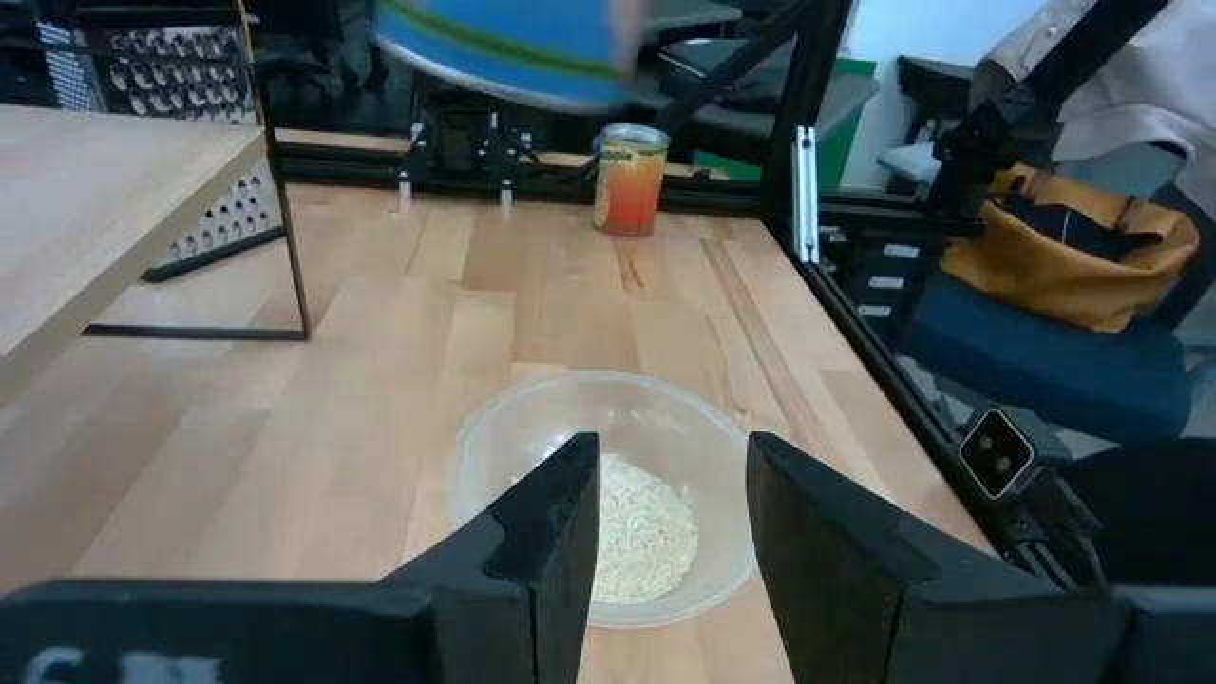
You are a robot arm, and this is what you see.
### I need the length of the small can at [631, 143].
A) 4.3 inches
B) 1.2 inches
C) 2.3 inches
D) 0.6 inches
A)

### Give your best guess for how wide the small can at [631, 143] is.
A) 1.7 inches
B) 2.4 inches
B)

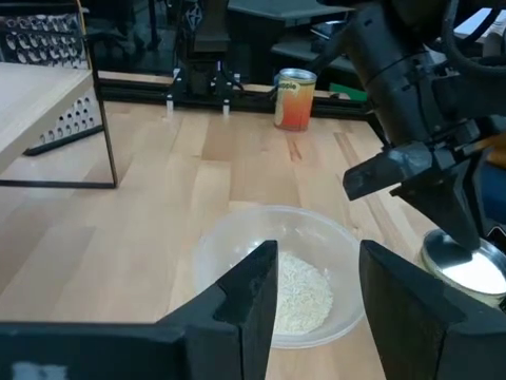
### I need the length of the can at [297, 79].
A) 4.3 inches
B) 9.4 inches
A)

### Give your best guess for how wide the can at [297, 79] is.
A) 1.6 inches
B) 2.5 inches
B)

